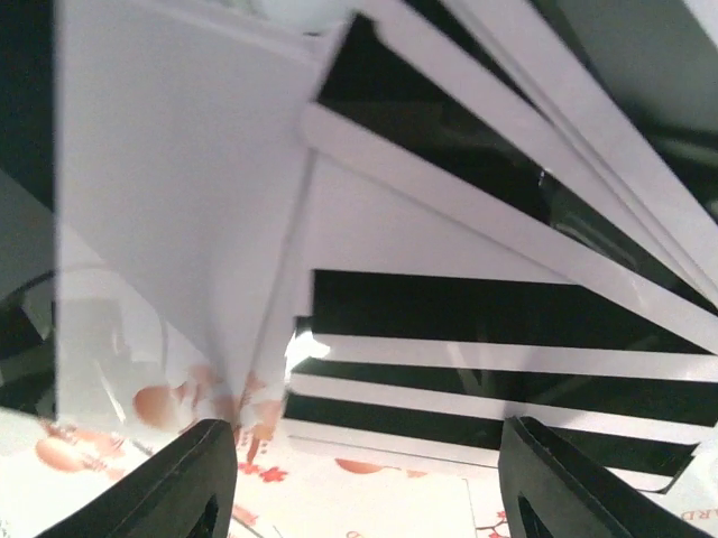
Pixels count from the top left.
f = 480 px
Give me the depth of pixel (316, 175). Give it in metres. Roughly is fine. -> About 0.07 m.
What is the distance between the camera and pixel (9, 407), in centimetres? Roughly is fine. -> Estimated at 11 cm.
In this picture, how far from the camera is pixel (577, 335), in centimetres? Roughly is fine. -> Estimated at 8 cm.
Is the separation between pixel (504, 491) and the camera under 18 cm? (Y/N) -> Y.
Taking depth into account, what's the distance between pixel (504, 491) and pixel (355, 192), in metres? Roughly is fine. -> About 0.07 m, straight-line.
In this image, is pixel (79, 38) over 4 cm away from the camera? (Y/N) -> Y.
